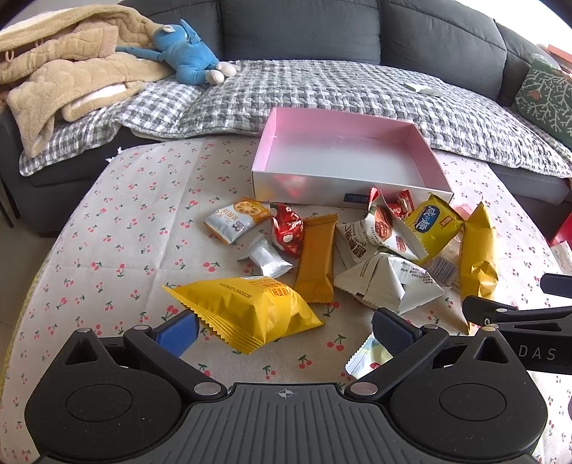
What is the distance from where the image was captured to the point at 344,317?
0.223 metres

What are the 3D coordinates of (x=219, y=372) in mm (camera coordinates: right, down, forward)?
(-54, 102, 195)

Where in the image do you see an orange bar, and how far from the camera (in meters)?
(317,257), 0.256 meters

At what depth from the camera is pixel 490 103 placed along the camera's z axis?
2.121 ft

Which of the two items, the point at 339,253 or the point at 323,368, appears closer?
the point at 323,368

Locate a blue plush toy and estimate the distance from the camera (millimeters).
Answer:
(185, 59), 569 millimeters

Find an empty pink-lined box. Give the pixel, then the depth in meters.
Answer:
(349, 122), 0.413 meters

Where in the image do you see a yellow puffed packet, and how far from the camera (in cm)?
[246,310], 13.8 cm

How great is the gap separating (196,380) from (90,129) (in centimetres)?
64.9

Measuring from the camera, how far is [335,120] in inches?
16.28

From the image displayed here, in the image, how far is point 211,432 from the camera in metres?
0.045

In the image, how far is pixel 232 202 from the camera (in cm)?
33.4

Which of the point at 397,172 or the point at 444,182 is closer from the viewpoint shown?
the point at 444,182

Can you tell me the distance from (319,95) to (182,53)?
45.2 centimetres

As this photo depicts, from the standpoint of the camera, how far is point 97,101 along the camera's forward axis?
463 mm

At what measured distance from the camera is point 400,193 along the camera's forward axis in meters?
0.286

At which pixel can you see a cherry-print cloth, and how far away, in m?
(118, 221), 0.311 m

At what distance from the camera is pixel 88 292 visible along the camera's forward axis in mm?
236

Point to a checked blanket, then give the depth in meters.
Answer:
(322, 89), 0.469 meters

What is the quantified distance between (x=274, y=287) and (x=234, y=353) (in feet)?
0.282

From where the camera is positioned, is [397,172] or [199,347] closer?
[199,347]

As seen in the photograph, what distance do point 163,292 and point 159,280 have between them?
1.7cm

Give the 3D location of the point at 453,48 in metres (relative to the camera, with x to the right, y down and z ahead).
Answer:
(0.617, -0.736, 0.634)
